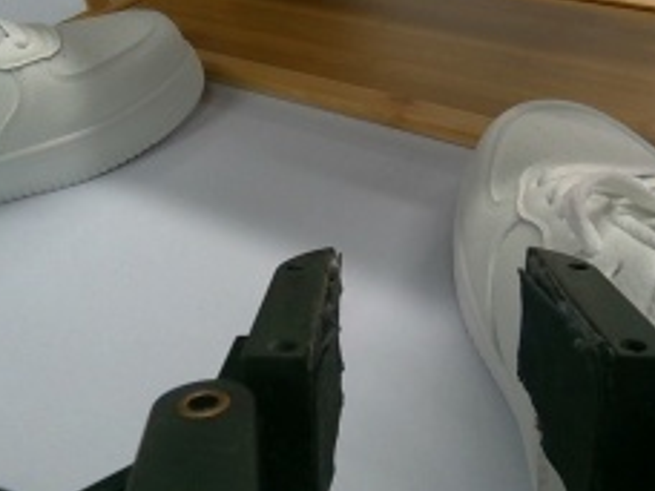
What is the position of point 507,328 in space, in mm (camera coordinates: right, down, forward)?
(58, 27, 198)

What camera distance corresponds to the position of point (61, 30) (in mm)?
354

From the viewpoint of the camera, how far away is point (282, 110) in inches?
15.42

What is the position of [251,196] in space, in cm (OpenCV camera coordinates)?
(-3.9, -2.5, 33.3)

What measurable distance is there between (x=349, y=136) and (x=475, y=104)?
78mm

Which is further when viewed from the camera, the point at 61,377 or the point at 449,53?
the point at 449,53

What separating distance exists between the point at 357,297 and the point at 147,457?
21.3 centimetres

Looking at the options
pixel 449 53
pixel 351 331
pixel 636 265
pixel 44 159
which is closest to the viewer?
pixel 636 265

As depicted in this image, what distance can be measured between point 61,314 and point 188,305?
57 mm

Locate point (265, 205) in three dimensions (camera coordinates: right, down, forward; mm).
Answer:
(-31, -21, 327)

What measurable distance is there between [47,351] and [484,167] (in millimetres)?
196

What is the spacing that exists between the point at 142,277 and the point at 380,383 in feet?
0.417

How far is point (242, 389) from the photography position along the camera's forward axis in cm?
7.4

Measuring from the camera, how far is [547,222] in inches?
7.24

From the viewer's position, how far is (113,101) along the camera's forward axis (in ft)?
1.138

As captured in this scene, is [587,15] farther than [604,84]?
Yes

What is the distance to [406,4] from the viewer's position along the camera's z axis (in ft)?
1.572

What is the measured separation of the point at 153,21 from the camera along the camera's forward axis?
0.372 meters

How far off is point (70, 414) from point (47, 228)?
0.122 m

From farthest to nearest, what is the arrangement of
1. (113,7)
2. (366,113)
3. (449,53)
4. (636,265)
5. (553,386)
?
(113,7) → (449,53) → (366,113) → (636,265) → (553,386)

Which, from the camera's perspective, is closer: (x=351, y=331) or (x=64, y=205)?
(x=351, y=331)

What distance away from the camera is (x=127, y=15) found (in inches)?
14.76

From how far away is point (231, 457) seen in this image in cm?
6.2
